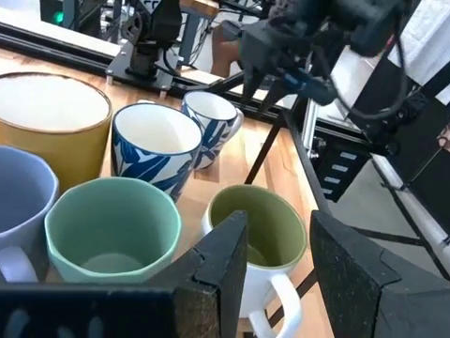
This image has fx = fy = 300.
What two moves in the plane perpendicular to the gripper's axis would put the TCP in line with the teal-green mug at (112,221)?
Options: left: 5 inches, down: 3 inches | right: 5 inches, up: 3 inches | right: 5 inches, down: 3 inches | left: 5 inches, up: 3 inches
left: 5 inches, down: 3 inches
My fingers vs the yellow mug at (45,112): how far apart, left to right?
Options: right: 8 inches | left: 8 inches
left: 8 inches
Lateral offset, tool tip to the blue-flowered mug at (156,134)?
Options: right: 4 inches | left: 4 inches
left: 4 inches
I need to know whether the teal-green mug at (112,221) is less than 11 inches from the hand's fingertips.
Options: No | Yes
Yes
